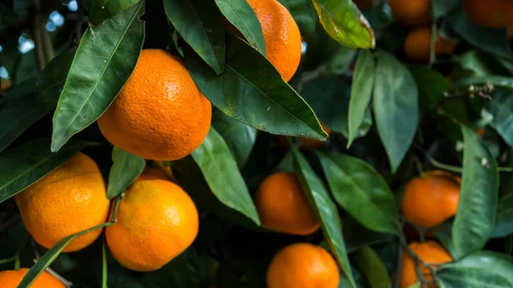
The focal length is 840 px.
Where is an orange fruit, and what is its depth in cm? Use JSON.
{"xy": [158, 110], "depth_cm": 46.0}
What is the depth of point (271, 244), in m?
0.71
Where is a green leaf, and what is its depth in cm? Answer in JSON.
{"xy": [324, 212], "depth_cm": 60.5}
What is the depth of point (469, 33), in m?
0.74
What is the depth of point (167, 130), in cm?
46.7
